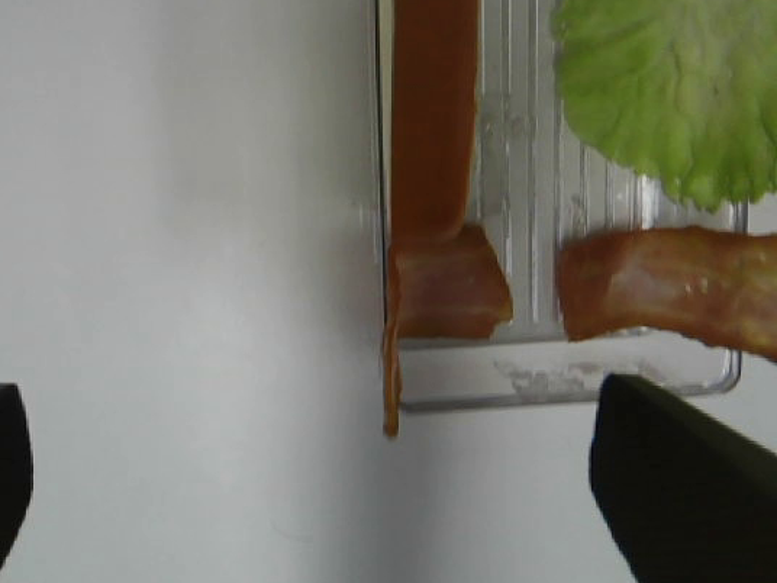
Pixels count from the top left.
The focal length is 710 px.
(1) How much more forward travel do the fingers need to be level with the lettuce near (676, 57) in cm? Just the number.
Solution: 17.6
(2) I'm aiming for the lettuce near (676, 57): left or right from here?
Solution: right
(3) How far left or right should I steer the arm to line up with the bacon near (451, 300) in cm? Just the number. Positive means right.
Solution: +6.3
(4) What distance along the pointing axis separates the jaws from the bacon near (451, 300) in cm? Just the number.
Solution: 17.6
